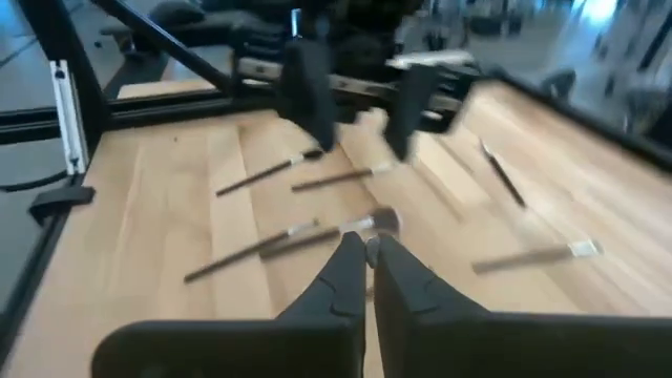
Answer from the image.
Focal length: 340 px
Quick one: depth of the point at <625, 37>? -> 302.7cm.
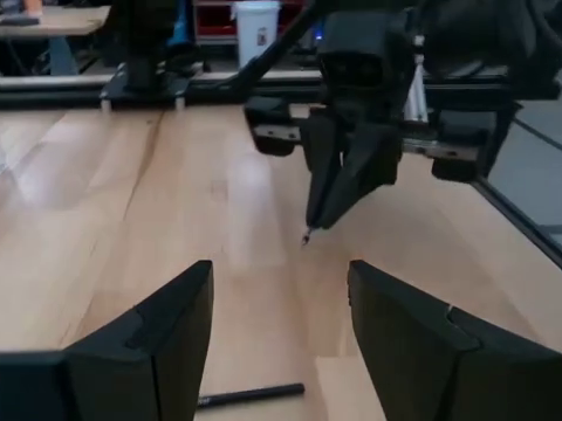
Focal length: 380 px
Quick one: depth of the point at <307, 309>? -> 25.1cm.
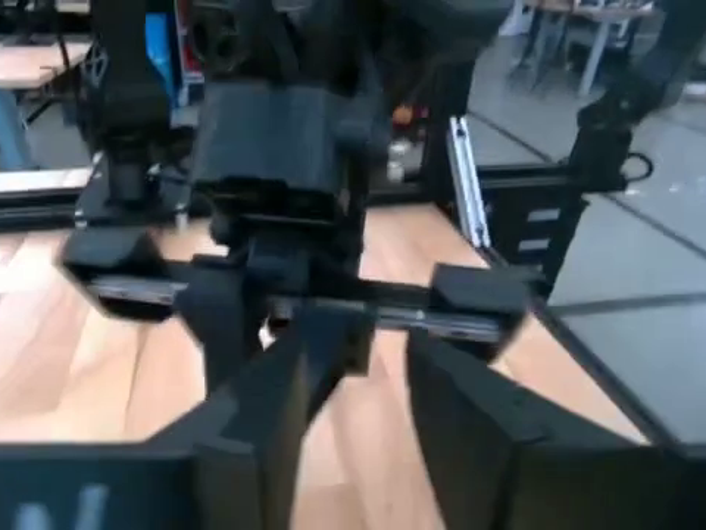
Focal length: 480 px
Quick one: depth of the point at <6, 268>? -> 43.4cm.
